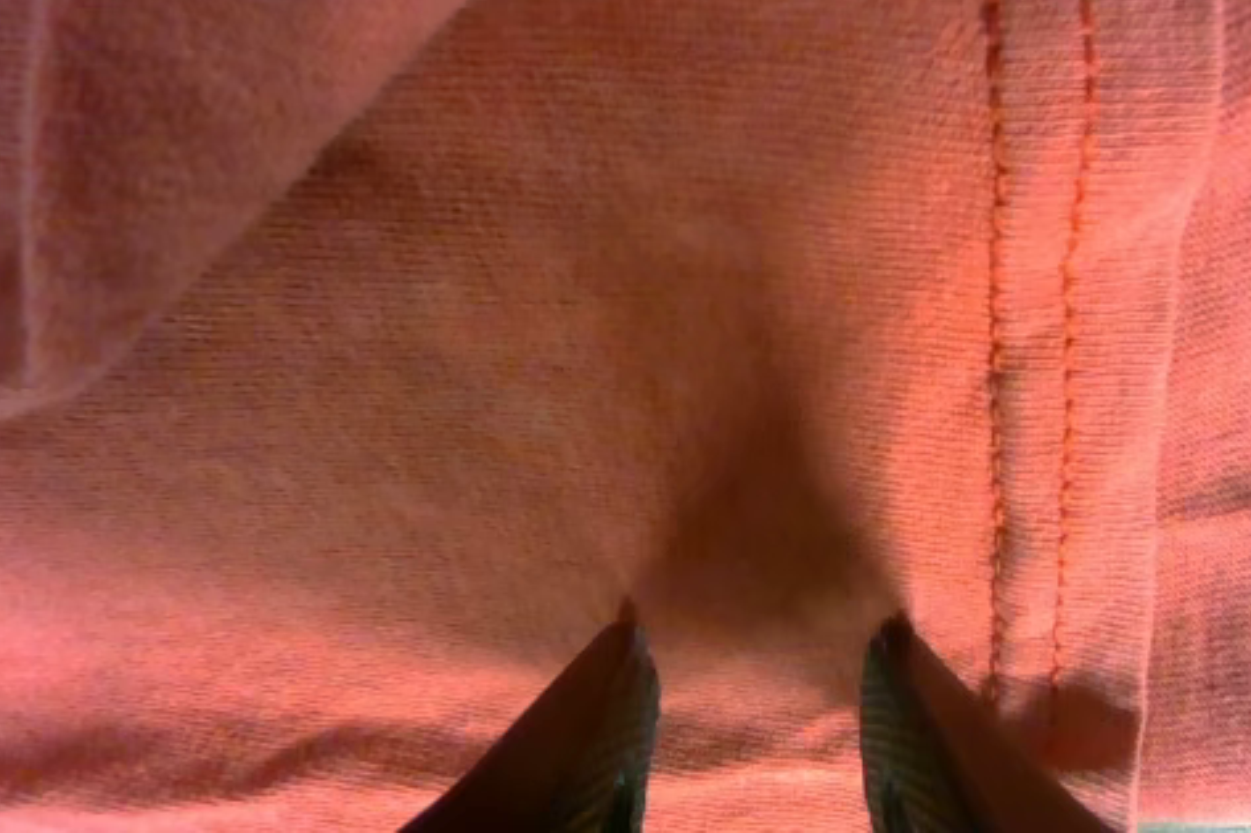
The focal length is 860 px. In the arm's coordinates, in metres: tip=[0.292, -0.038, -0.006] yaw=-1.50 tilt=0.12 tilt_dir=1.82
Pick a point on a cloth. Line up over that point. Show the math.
Cloth: pixel (781, 260)
Spot straight below the gripper: (752, 669)
Offset right in the image ≈ 0.001 m
Offset up in the image ≈ 0.045 m
Image right, in the arm's axes = (cos(yaw), sin(yaw)) = (cos(-1.50), sin(-1.50)) = (0.071, -0.997)
Image up, in the arm's axes = (-sin(yaw), cos(yaw)) = (0.997, 0.071)
Move = offset right * image right + offset up * image up = 0.001 * (0.071, -0.997) + 0.045 * (0.997, 0.071) = (0.045, 0.002) m
Target = tip + move = (0.292, -0.038) + (0.045, 0.002) = (0.337, -0.036) m
Distance to move = sqrt(0.045^2 + 0.002^2) = 0.045 m
Lined up already (within 0.02 m)? 0.045 >= 0.02, so no
